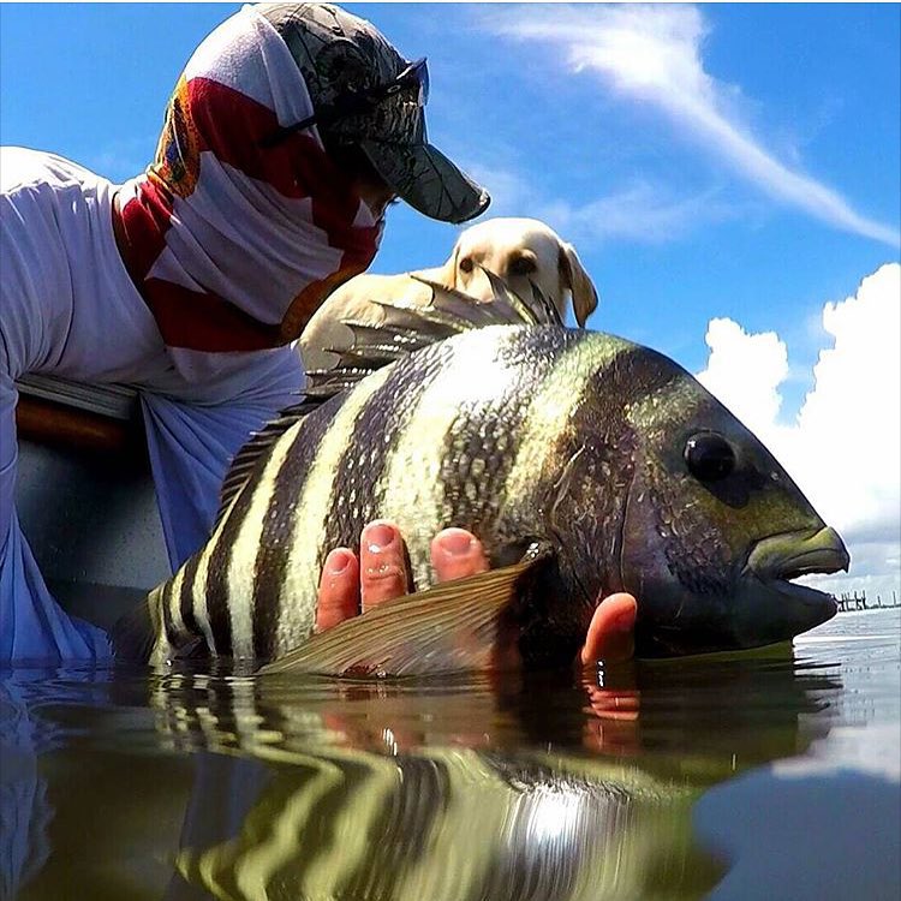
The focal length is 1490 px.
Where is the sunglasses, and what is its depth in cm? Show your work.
Pixel: (361, 101)
Endpoints: (260, 142), (428, 75)
Size in pixels = √((428 - 260)² + (142 - 75)²) = 181 px
Actual size ≈ 16.0 cm
Distance = focal length × actual size / size in pixels = 1490 × 16.0 / 181 = 131.7 cm
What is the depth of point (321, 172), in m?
1.332
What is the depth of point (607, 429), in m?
0.967
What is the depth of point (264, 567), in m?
1.049
